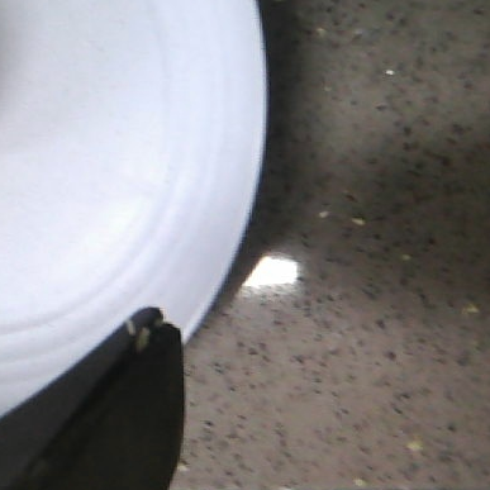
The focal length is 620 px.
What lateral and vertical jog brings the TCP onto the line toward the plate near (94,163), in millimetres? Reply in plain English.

80 mm left and 3 mm up.

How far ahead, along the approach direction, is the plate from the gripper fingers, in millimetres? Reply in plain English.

94 mm or so.

